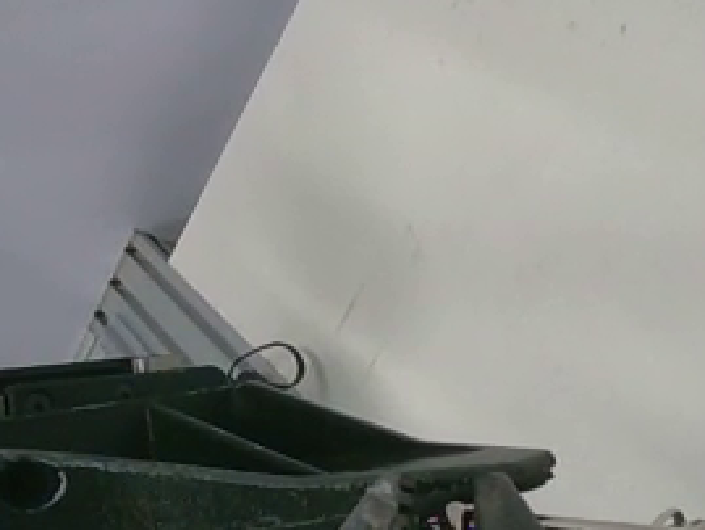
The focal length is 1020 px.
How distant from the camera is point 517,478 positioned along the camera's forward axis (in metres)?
0.163

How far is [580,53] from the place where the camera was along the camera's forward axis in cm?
54.9

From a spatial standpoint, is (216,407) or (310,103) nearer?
(216,407)

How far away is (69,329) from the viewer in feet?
2.774

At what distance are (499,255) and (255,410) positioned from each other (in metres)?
0.354

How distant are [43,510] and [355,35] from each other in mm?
579

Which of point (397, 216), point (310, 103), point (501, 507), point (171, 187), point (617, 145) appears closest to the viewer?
point (501, 507)

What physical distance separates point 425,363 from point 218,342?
0.645 ft

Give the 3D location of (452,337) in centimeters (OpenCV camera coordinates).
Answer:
(5.5, 4.0, 55.6)

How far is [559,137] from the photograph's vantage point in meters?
0.542

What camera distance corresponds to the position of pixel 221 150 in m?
0.859

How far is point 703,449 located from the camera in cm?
42.8

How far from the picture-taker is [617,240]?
0.495 meters

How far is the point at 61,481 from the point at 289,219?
54.4cm

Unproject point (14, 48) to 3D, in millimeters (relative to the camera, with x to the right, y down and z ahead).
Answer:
(-227, -144, 736)

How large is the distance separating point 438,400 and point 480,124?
160 mm

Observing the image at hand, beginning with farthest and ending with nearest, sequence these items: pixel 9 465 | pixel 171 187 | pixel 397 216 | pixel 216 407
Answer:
pixel 171 187
pixel 397 216
pixel 216 407
pixel 9 465

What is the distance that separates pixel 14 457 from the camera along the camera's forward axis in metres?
0.155

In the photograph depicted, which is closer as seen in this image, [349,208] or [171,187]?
[349,208]

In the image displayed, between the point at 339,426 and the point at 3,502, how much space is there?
64mm

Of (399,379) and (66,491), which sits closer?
(66,491)

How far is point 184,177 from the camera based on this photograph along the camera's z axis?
0.845 meters

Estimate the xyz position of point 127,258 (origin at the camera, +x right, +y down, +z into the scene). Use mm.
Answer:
(-177, -3, 836)
